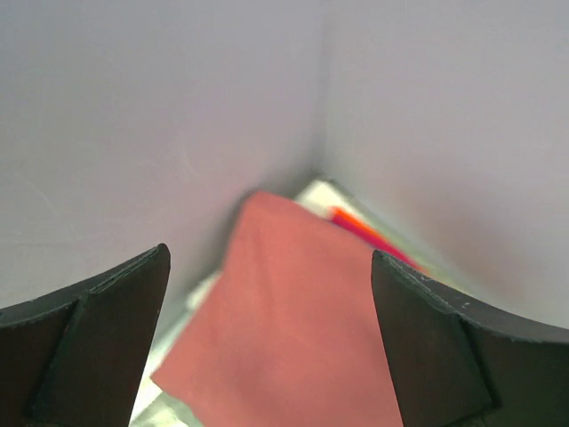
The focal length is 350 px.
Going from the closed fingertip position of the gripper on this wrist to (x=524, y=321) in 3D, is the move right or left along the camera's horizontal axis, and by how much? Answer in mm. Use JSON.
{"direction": "right", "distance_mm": 60}

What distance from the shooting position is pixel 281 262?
0.331 m

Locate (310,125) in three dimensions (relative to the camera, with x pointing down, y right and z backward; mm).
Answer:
(-98, 30, -380)

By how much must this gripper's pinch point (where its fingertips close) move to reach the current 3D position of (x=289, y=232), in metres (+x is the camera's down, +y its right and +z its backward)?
(-0.001, 0.012, -0.193)

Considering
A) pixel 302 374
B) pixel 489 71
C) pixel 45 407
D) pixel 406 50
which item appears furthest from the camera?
pixel 302 374

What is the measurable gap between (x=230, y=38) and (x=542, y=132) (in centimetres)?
19.9

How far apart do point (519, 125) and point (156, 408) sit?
0.408 m

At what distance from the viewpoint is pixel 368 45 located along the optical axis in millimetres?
261

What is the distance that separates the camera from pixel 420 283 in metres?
0.104

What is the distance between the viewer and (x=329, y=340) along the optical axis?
0.298m

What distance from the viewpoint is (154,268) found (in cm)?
13.2

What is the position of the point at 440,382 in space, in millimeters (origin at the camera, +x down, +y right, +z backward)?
(40, 38, -83)

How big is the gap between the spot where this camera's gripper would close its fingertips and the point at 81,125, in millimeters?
115

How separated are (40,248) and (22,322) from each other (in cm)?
15.6

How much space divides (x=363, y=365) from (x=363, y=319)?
0.037 meters

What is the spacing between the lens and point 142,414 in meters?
0.359

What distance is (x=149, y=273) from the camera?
128 mm

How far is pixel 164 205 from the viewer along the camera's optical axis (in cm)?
26.7

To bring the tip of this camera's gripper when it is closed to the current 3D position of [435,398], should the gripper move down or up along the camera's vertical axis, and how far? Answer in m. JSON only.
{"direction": "down", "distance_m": 0.028}

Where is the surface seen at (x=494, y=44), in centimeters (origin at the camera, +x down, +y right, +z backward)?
(-9.7, 11.9, -19.3)

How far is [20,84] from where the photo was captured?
0.458 feet

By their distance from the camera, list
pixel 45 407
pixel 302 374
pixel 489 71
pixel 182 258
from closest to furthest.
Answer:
1. pixel 45 407
2. pixel 489 71
3. pixel 302 374
4. pixel 182 258

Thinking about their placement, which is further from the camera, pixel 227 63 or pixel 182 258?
pixel 182 258

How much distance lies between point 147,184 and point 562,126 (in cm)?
25.8

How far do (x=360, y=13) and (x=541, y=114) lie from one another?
136 mm

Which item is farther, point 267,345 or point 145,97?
point 267,345

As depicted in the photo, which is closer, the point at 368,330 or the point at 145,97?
the point at 145,97
